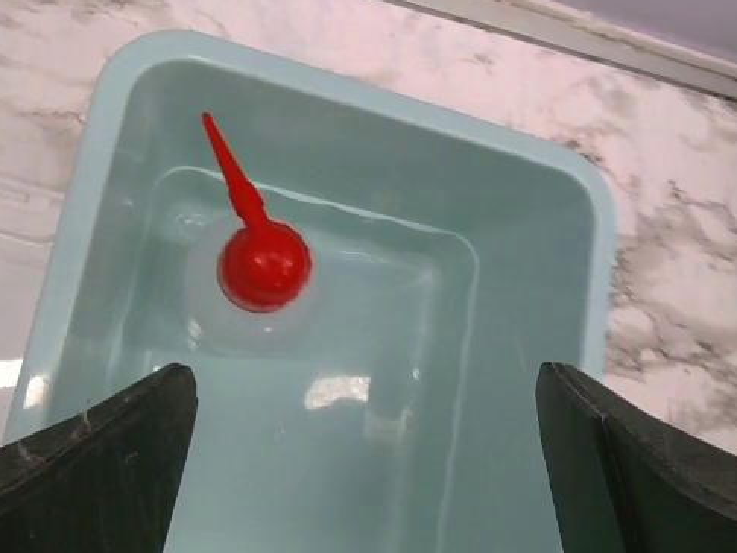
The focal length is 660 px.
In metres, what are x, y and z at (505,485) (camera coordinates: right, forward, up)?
(0.064, 0.302, -0.098)

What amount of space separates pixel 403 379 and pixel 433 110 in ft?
0.59

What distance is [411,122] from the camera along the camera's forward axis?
26.3 centimetres

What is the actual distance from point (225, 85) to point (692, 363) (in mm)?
378

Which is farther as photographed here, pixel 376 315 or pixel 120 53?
pixel 376 315

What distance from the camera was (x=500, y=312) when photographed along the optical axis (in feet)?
1.13

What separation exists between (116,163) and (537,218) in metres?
0.19

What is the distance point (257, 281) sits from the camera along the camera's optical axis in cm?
23.8

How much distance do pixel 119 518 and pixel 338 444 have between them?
276 millimetres

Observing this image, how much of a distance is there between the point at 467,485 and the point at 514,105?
258 mm

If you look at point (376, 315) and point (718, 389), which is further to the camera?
point (718, 389)

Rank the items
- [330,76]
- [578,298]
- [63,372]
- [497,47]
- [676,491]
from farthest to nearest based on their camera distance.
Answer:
1. [497,47]
2. [578,298]
3. [330,76]
4. [63,372]
5. [676,491]

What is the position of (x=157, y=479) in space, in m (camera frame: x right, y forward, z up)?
(-0.040, 0.124, -0.038)

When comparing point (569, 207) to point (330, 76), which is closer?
point (330, 76)

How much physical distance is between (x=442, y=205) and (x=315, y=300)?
0.10 meters

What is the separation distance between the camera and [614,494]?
0.320 feet

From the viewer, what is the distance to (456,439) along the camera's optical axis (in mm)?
362

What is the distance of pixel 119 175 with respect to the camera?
0.804ft

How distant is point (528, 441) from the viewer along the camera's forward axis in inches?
11.52

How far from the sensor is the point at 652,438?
95 mm

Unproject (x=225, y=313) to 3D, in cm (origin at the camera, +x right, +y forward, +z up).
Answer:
(-7.9, 37.0, -2.1)

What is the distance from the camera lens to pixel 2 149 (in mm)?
354

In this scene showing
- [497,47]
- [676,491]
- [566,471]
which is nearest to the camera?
[676,491]
